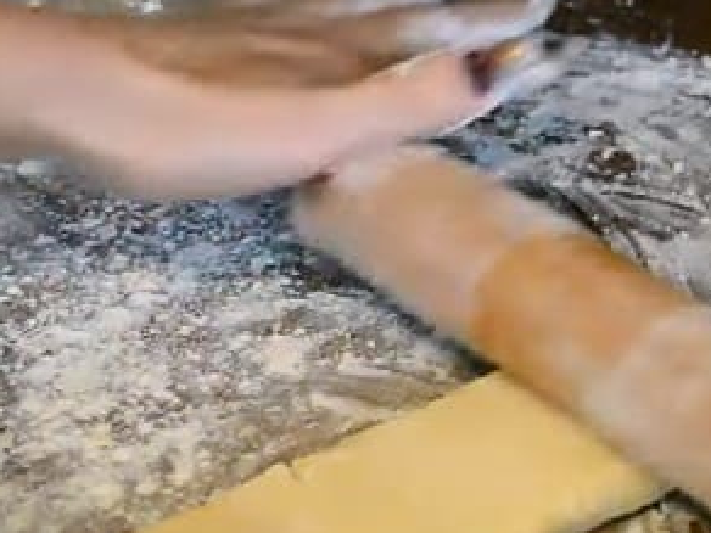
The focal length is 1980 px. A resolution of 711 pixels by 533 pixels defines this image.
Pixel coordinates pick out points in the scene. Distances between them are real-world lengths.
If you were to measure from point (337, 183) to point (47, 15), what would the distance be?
0.59 ft

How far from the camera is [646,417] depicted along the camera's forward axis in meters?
0.92

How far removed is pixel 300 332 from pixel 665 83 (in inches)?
14.1

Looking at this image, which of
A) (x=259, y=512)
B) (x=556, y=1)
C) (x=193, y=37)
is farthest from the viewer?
(x=556, y=1)

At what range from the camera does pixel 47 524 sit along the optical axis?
932 mm

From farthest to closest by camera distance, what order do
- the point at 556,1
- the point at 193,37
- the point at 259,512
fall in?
the point at 556,1 > the point at 193,37 > the point at 259,512

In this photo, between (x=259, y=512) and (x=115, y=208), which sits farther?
(x=115, y=208)

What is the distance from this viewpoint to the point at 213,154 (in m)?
1.04

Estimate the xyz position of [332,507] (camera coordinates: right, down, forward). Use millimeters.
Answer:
(-11, 111, 907)

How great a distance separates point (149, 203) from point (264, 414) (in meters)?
0.20

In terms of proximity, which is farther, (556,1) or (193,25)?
(556,1)

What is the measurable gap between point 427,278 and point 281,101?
122mm

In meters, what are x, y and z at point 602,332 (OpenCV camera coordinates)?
(0.12, 0.03, 0.96)

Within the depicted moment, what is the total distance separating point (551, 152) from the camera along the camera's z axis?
1227mm

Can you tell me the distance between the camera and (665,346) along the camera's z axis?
3.09ft

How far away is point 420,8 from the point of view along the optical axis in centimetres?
119

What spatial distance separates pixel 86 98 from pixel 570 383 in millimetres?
283

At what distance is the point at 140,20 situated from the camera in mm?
1114

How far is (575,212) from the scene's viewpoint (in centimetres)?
117

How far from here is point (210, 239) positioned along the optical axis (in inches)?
45.0

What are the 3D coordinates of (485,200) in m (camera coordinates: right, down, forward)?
(0.07, -0.03, 1.06)

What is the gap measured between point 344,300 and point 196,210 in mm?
125

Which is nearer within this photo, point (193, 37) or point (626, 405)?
point (626, 405)
